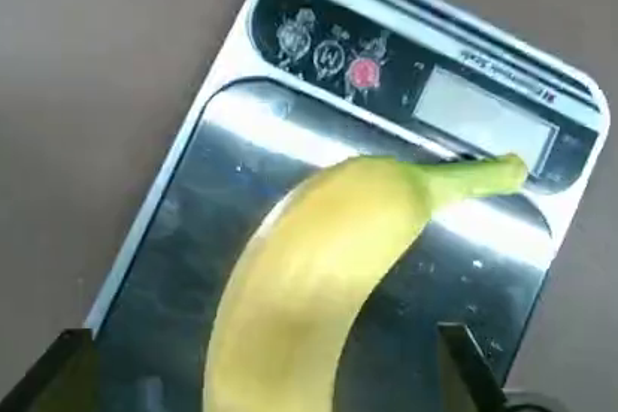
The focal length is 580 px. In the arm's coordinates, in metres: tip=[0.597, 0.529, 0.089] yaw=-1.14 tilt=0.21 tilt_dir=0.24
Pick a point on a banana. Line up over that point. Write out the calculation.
Banana: at (305, 275)
Going straight down, the gripper lands at: (271, 320)
Error right in the picture ≈ 0.009 m
Error up in the picture ≈ 0.013 m
Picture right, in the arm's axes = (cos(yaw), sin(yaw)) = (cos(-1.14), sin(-1.14)) = (0.418, -0.909)
Picture up, in the arm's axes = (-sin(yaw), cos(yaw)) = (0.909, 0.418)
Move = error right * picture right + error up * picture up = 0.009 * (0.418, -0.909) + 0.013 * (0.909, 0.418) = (0.016, -0.003) m
Goal = tip + move = (0.597, 0.529) + (0.016, -0.003) = (0.613, 0.526) m
Length of the move = sqrt(0.016^2 + (-0.003)^2) = 0.016 m
Lined up before moving (within 0.02 m)? 0.016 < 0.02, so yes
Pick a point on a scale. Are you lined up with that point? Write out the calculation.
Scale: at (341, 61)
Going straight down, the gripper lands at: (271, 320)
Error right in the picture ≈ 0.025 m
Error up in the picture ≈ 0.084 m
Picture right, in the arm's axes = (cos(yaw), sin(yaw)) = (cos(-1.14), sin(-1.14)) = (0.418, -0.909)
Picture up, in the arm's axes = (-sin(yaw), cos(yaw)) = (0.909, 0.418)
Move = error right * picture right + error up * picture up = 0.025 * (0.418, -0.909) + 0.084 * (0.909, 0.418) = (0.087, 0.012) m
Goal = tip + move = (0.597, 0.529) + (0.087, 0.012) = (0.684, 0.541) m
Length of the move = sqrt(0.087^2 + 0.012^2) = 0.088 m
Lined up (within 0.02 m)? 0.088 >= 0.02, so no
